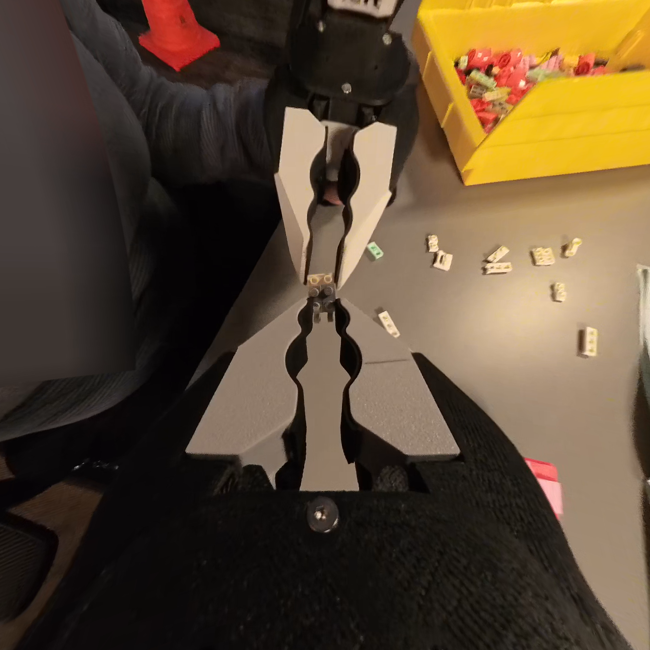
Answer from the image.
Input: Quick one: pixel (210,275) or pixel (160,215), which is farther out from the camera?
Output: pixel (210,275)
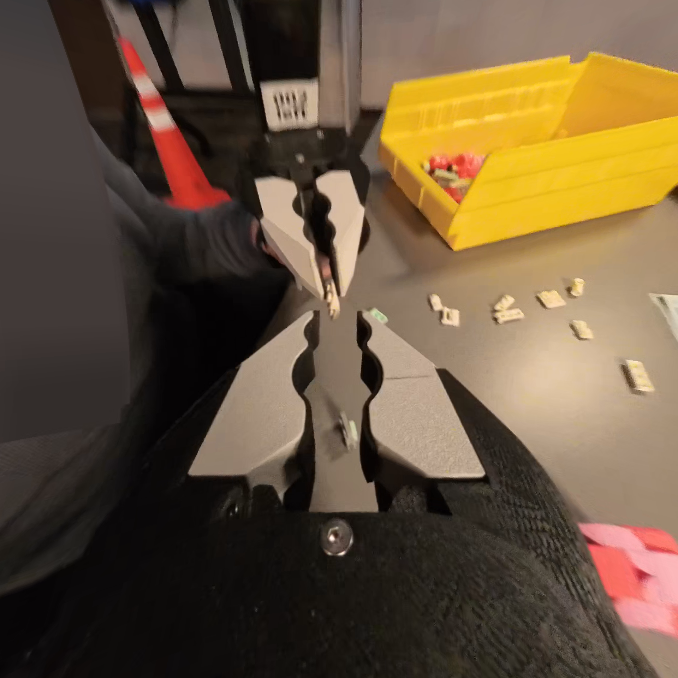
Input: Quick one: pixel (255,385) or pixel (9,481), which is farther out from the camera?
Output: pixel (9,481)
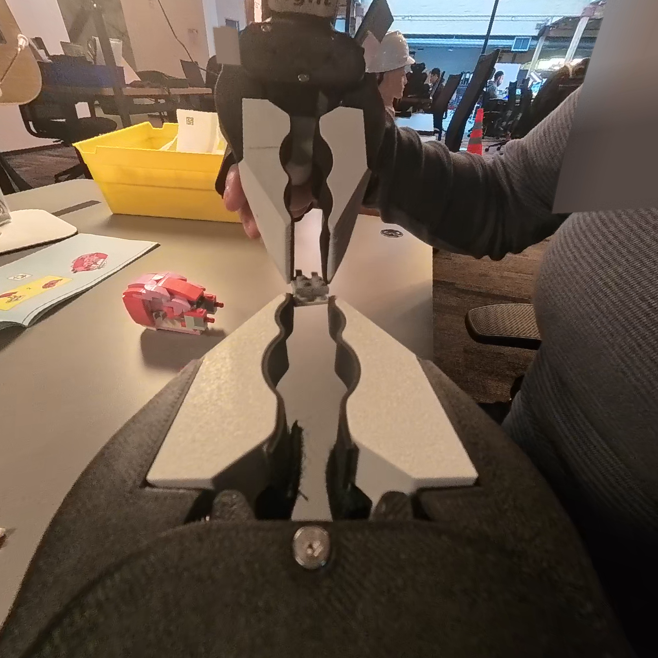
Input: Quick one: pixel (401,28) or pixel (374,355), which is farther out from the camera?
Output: pixel (401,28)
